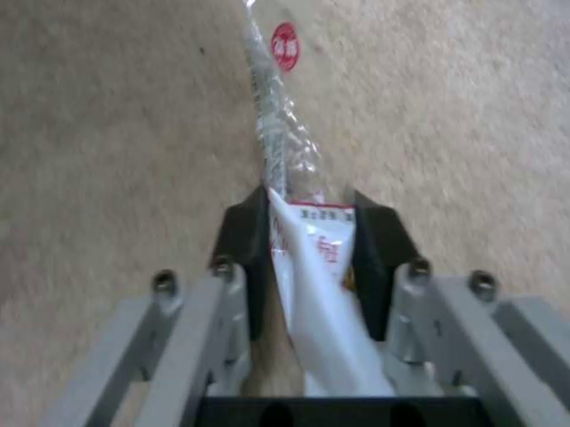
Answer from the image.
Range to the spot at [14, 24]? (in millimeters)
134mm
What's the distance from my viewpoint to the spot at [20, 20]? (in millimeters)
134mm
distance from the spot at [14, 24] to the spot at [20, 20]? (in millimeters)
3mm
